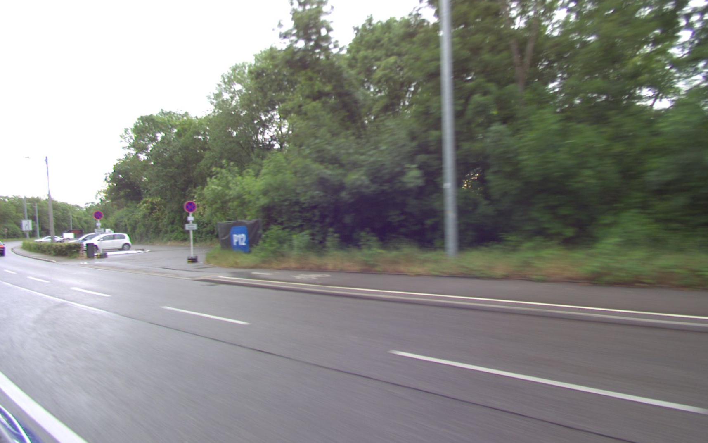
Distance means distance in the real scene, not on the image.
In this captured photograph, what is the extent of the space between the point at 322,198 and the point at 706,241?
1151 centimetres

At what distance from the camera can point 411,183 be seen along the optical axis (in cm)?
1363

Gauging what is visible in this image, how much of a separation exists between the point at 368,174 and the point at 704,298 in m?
9.42

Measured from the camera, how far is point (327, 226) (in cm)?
1697

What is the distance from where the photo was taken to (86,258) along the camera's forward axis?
28.0 m

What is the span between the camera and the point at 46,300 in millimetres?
10383

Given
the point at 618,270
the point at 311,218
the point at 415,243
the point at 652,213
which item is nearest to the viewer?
the point at 618,270

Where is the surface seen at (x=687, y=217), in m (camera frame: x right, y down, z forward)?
(7.91, -0.09, 9.83)

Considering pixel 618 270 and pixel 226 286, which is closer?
pixel 618 270

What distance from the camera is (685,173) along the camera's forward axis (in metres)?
9.79

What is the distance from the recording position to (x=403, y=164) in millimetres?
14198

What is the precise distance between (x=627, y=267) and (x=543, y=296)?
2.17 meters

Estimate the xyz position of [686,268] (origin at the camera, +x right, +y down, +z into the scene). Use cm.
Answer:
(674, 93, 839)

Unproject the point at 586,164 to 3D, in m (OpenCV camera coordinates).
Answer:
(6.14, -1.46, 10.99)

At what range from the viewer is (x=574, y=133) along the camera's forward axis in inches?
505

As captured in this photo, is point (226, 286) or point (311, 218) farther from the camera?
point (311, 218)

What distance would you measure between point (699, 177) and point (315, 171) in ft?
33.7

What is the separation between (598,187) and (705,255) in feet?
9.46

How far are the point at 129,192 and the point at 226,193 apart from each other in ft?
205

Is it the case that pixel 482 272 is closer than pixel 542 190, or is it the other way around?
pixel 482 272

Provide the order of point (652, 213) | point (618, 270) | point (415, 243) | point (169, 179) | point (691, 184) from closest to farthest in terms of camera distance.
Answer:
point (618, 270)
point (691, 184)
point (652, 213)
point (415, 243)
point (169, 179)

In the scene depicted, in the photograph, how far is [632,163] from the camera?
39.9ft

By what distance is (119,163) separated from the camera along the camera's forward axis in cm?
6457
